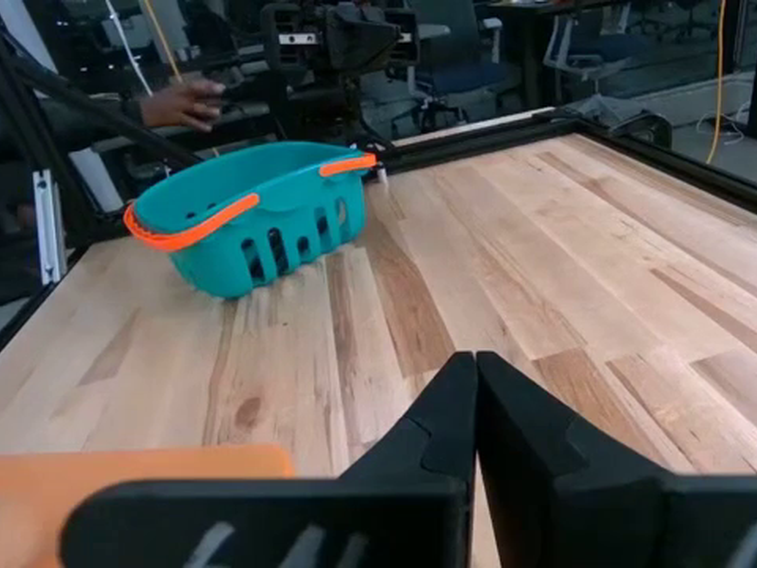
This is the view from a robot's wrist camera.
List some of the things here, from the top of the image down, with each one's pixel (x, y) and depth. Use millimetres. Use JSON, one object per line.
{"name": "office chair", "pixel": [685, 30], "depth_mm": 4222}
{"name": "office chair", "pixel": [578, 48], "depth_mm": 3291}
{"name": "office chair", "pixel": [451, 63], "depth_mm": 3223}
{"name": "teal plastic basket", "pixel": [232, 224], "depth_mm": 448}

